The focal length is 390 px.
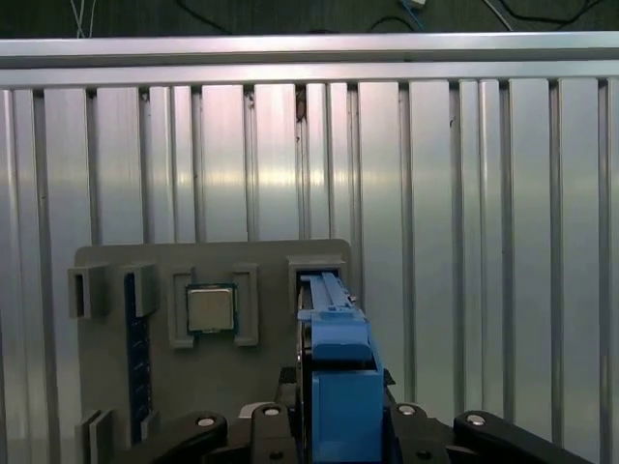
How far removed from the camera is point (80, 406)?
0.29 meters

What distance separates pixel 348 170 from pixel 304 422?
210mm

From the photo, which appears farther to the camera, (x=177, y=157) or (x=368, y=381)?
(x=177, y=157)

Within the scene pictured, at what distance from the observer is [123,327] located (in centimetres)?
26.2

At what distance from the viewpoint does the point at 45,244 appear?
0.965ft

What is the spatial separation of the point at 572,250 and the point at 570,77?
0.450ft

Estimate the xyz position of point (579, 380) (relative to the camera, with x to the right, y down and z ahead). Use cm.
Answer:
(22.0, 11.6, 30.6)

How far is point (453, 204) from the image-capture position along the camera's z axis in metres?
0.30

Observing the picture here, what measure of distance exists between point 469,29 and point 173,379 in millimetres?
1263

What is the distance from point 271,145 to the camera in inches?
11.62

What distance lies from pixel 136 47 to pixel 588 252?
0.39 metres

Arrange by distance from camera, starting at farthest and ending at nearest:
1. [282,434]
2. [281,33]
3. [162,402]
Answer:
[281,33] → [162,402] → [282,434]

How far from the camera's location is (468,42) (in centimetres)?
29.5

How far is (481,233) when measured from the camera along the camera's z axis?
0.996ft

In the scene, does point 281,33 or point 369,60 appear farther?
point 281,33

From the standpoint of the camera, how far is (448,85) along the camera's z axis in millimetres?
298

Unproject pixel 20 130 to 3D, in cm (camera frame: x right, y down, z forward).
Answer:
(-21.9, -8.1, 29.0)
